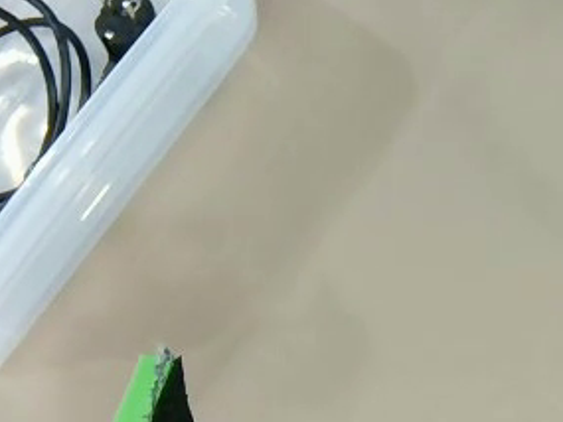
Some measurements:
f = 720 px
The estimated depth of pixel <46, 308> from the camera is 418 mm.
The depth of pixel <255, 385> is 385 mm.
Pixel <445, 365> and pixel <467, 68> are 176 mm apart.
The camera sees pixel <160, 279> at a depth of 411 mm.
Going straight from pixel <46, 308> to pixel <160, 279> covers 76 mm.
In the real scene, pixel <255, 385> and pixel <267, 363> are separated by 14 mm, point to point.
